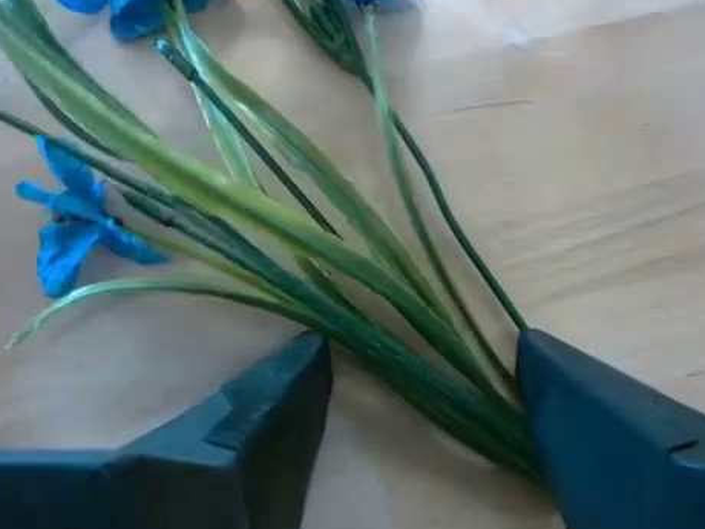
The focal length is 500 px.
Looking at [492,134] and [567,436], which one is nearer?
[567,436]

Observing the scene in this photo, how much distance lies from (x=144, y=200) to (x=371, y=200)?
0.166 feet

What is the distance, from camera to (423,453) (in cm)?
10.1

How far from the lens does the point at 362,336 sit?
0.105 meters

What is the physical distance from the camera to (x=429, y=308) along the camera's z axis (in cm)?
10.7

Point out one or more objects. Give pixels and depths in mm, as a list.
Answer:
- blue flowers [65, 232]: 111 mm

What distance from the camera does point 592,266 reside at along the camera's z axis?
11.2cm

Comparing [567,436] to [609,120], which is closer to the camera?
[567,436]

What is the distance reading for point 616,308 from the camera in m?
0.110

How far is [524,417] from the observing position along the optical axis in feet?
0.334

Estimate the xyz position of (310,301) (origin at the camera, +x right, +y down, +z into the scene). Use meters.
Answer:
(-0.009, 0.008, 0.108)

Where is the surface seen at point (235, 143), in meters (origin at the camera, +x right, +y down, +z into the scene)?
(-0.027, -0.028, 0.117)

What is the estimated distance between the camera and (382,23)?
12.9cm

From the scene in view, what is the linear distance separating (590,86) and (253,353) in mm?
106

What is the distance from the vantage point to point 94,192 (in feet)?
0.372

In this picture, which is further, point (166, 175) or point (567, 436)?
point (166, 175)

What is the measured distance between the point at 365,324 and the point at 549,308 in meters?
0.042

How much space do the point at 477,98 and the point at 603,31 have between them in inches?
1.62
